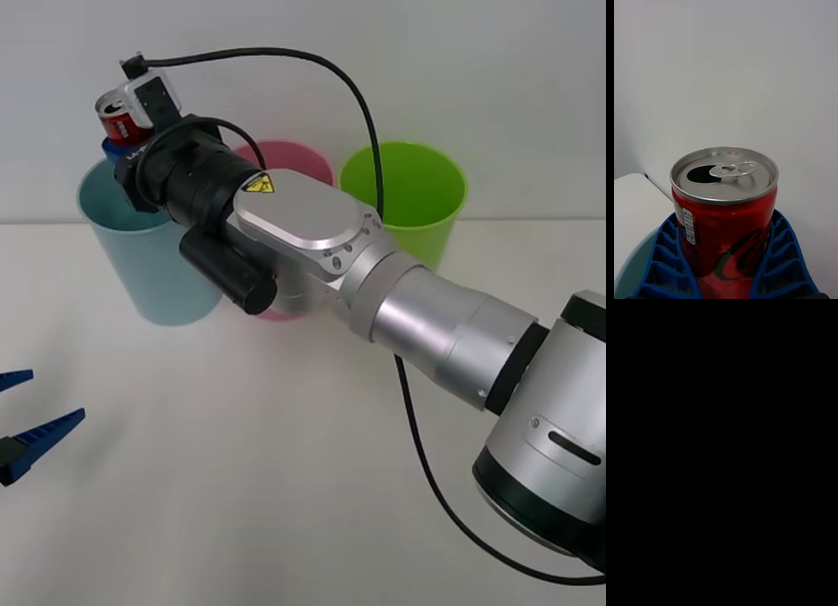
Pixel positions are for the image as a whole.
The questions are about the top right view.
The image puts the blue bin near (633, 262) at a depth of 18 centimeters.
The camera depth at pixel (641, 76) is 44 centimeters.
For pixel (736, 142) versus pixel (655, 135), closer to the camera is pixel (736, 142).
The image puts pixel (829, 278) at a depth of 27 centimeters.
